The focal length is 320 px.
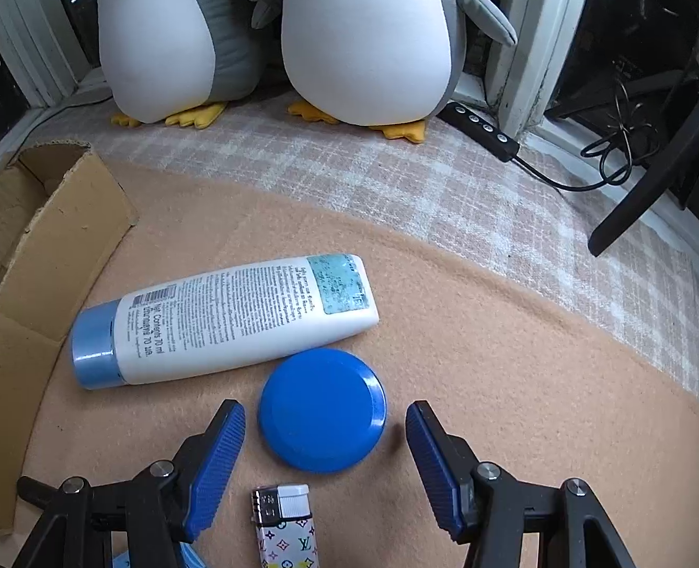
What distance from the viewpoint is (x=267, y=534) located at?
0.303 feet

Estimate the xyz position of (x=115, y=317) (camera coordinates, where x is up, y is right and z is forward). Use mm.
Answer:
(-12, -102, 114)

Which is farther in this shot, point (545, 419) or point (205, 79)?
point (205, 79)

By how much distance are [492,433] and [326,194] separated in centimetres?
15.6

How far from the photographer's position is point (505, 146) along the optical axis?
209mm

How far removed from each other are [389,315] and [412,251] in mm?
39

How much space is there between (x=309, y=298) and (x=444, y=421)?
0.254 feet

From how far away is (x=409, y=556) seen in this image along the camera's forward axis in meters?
0.096

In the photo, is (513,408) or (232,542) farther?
(513,408)

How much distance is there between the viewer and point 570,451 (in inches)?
4.57

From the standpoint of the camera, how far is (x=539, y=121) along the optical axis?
8.67 inches

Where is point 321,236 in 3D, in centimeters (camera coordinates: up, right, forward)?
(2.5, -1.4, 17.0)

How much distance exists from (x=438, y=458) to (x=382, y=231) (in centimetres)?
12.0

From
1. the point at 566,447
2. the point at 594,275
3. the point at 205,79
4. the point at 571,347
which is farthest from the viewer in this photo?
the point at 205,79

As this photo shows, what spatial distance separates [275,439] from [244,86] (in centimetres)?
25.9

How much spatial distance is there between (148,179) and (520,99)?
29.1cm

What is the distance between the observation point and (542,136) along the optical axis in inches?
9.00

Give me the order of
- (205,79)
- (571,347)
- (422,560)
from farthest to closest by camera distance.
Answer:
(205,79)
(571,347)
(422,560)

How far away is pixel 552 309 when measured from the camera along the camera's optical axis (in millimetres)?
153

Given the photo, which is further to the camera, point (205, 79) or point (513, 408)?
point (205, 79)

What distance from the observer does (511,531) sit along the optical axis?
4.8 centimetres

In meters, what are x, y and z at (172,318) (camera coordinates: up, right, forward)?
(-0.013, -0.072, 0.116)

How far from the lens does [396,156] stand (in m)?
0.207
